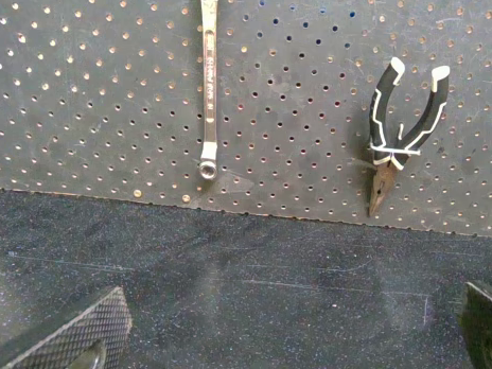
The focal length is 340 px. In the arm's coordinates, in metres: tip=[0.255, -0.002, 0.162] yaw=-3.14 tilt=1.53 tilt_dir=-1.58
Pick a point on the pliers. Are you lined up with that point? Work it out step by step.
Pliers: pixel (381, 156)
Going straight down, the gripper lands: below the image
Offset right in the image ≈ 0.081 m
Offset up in the image ≈ 0.229 m
Image right, in the arm's axes = (cos(yaw), sin(yaw)) = (cos(-3.14), sin(-3.14)) = (-1.000, -0.002)
Image up, in the arm's axes = (-sin(yaw), cos(yaw)) = (0.002, -1.000)
Move = offset right * image right + offset up * image up = 0.081 * (-1.000, -0.002) + 0.229 * (0.002, -1.000) = (-0.081, -0.229) m
Target = tip + move = (0.255, -0.002) + (-0.081, -0.229) = (0.174, -0.231) m
Length of the move = sqrt((-0.081)^2 + (-0.229)^2) = 0.243 m
Lined up (within 0.02 m)? 0.243 >= 0.02, so no
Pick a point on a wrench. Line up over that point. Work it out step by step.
Wrench: pixel (209, 84)
Going straight down, the gripper lands: below the image
Offset right in the image ≈ -0.086 m
Offset up in the image ≈ 0.244 m
Image right, in the arm's axes = (cos(yaw), sin(yaw)) = (cos(-3.14), sin(-3.14)) = (-1.000, -0.002)
Image up, in the arm's axes = (-sin(yaw), cos(yaw)) = (0.002, -1.000)
Move = offset right * image right + offset up * image up = -0.086 * (-1.000, -0.002) + 0.244 * (0.002, -1.000) = (0.086, -0.244) m
Target = tip + move = (0.255, -0.002) + (0.086, -0.244) = (0.341, -0.246) m
Length of the move = sqrt(0.086^2 + (-0.244)^2) = 0.259 m
Lined up before the move (within 0.02 m)? 0.259 >= 0.02, so no
